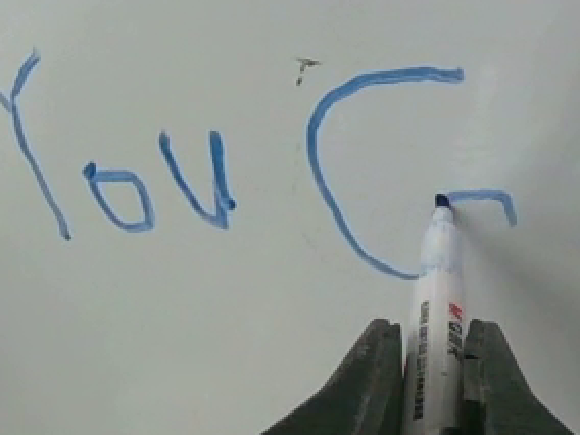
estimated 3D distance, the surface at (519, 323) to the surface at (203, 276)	0.083 meters
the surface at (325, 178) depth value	0.203 meters
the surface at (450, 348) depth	0.126 meters
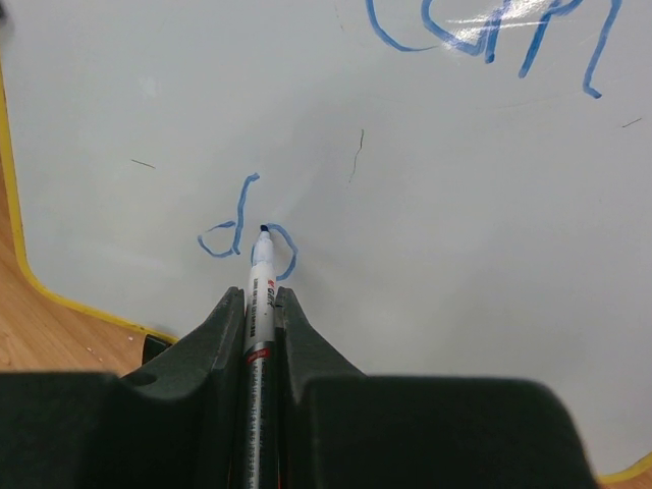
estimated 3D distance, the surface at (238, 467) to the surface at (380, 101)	0.125 meters
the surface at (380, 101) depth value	0.157 meters
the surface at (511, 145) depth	0.160 meters
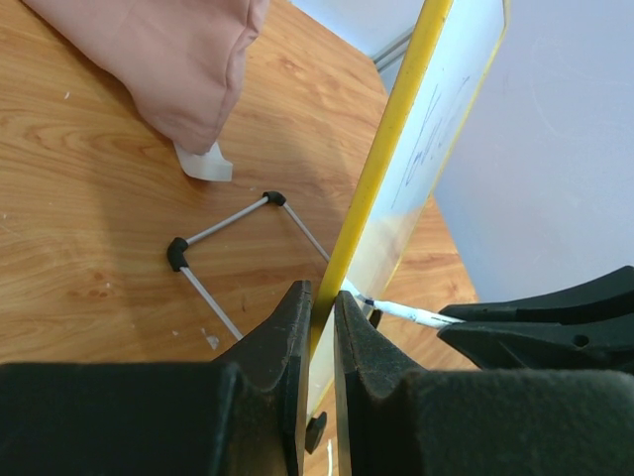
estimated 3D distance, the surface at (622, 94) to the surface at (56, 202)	0.849 meters
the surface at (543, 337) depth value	0.249 meters
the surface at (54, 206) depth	0.253 meters
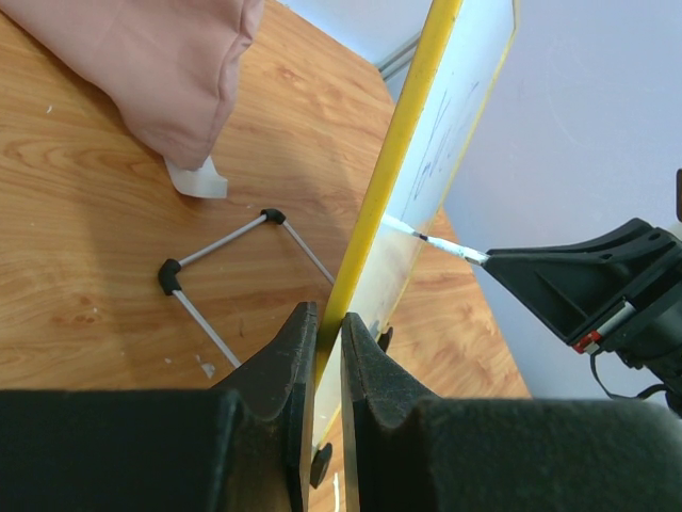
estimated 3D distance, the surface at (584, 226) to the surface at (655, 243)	0.521 meters
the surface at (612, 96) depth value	0.764 meters
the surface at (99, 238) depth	0.275 meters
